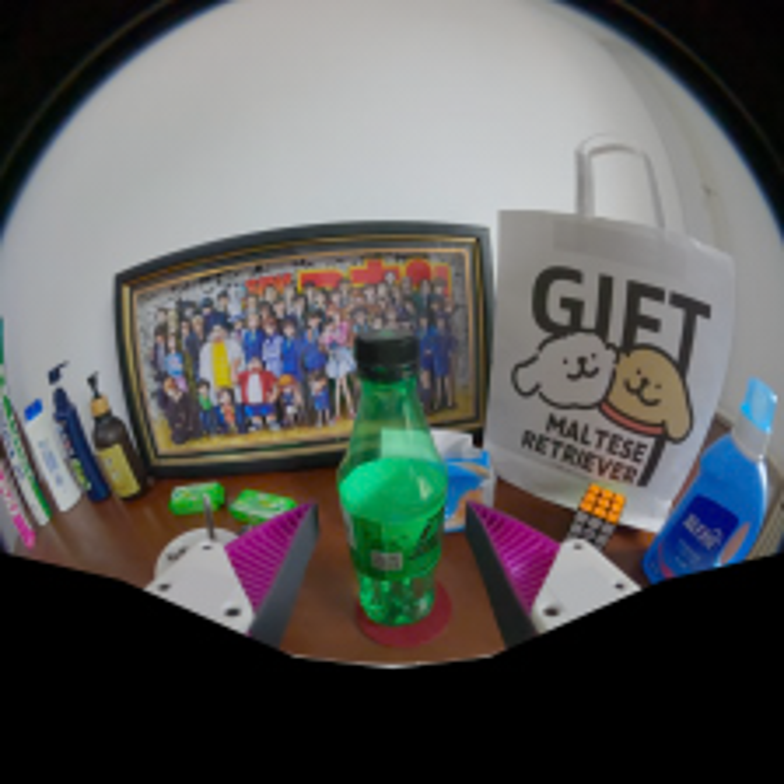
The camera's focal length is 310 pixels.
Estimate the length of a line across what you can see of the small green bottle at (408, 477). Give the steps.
Real size ≈ 5.6 cm
Edge pixels: (341, 477), (446, 477)
Size in pixels = 446 − 341 = 105 px
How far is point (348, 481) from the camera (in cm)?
15.5
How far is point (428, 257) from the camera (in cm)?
43.8
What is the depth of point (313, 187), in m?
0.397
